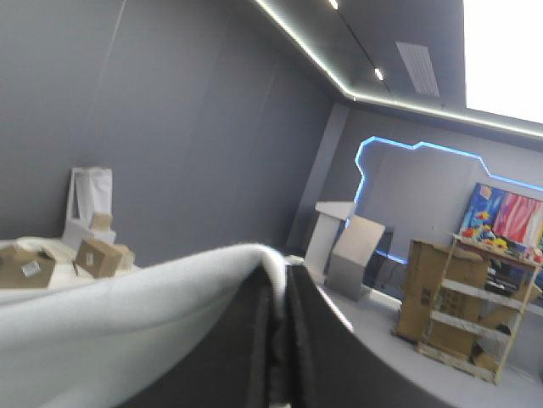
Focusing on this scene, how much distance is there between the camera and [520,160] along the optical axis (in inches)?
188.71

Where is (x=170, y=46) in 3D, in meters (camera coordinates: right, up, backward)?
(-0.630, 0.871, -2.664)

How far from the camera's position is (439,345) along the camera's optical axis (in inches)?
171.64

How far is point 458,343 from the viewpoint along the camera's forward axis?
4.299 m

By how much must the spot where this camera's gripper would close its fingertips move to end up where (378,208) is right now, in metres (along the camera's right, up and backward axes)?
(1.454, -0.296, -5.524)

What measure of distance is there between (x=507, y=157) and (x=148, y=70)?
13.698ft

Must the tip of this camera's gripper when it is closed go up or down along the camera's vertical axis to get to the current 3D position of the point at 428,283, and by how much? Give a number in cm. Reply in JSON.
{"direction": "down", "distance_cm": 102.6}

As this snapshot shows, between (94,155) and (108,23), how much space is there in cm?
77.0

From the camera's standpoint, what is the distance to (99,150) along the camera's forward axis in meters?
2.552

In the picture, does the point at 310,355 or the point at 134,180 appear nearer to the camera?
the point at 310,355

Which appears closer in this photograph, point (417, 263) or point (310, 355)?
point (310, 355)

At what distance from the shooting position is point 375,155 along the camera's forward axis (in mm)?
5775

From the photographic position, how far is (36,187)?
2.287m

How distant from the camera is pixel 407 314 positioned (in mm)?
4515

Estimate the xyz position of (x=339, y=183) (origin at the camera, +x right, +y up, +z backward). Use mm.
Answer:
(974, 15, -5899)

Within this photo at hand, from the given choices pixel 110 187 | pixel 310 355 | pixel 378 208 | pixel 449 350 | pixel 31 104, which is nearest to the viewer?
pixel 310 355

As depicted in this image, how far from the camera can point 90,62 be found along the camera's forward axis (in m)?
2.243

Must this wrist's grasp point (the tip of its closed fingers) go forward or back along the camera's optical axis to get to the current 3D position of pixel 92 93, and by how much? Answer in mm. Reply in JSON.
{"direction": "forward", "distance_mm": 2206}

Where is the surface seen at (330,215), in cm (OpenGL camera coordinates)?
(82.4, -43.0, -576.9)

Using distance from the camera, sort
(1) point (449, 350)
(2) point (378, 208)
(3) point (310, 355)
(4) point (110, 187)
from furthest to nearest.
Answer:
1. (2) point (378, 208)
2. (1) point (449, 350)
3. (4) point (110, 187)
4. (3) point (310, 355)

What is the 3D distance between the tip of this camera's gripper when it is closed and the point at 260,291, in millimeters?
23

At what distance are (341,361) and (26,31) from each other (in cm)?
225.7

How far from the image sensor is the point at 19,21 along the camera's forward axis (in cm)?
185.8

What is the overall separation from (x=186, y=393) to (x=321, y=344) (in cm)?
2.7

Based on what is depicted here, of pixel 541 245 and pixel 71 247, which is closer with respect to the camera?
pixel 71 247

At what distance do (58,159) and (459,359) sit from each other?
13.363 feet

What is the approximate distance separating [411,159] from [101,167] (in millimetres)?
4148
